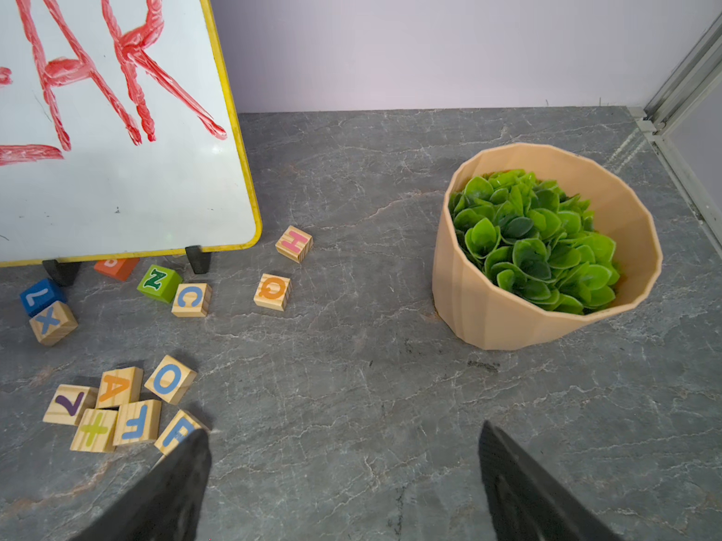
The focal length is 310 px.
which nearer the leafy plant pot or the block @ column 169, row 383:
leafy plant pot
